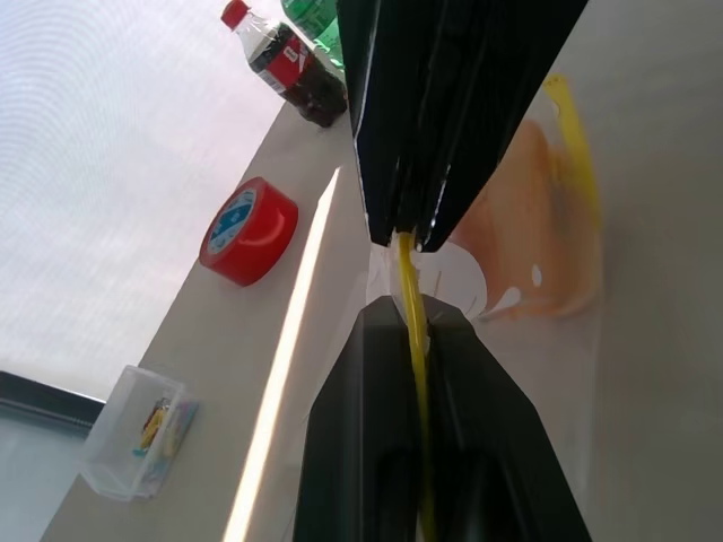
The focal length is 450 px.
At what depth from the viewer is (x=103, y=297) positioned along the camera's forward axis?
30.07 inches

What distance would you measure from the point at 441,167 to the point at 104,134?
2.693 ft

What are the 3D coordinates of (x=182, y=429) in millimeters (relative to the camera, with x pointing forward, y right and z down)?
(430, -172, 149)

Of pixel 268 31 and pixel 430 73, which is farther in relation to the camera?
pixel 268 31

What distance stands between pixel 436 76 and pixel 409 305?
0.04m

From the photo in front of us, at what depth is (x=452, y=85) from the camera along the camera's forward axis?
6.4 centimetres

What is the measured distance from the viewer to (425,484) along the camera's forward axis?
0.216ft

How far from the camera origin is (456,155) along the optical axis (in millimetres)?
69

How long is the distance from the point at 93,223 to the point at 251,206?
16.38 inches

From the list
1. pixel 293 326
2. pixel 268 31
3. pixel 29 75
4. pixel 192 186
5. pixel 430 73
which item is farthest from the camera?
pixel 192 186

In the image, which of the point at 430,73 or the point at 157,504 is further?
the point at 157,504

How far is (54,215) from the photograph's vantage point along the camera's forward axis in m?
0.70

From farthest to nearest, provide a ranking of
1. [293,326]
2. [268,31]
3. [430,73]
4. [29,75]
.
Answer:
[29,75], [268,31], [293,326], [430,73]

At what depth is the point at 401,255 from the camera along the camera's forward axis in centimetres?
7.8

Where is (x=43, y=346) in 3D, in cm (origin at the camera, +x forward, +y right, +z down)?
(71.6, -51.1, 11.4)

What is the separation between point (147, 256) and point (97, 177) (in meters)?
0.15

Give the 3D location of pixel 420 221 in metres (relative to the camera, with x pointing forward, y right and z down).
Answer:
(0.080, 0.010, -0.009)

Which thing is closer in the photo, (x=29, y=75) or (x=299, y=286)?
(x=299, y=286)

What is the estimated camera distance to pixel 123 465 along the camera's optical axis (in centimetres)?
42.1

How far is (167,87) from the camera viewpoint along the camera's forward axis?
2.563 feet

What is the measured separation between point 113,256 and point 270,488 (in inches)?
23.98

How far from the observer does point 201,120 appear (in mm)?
825
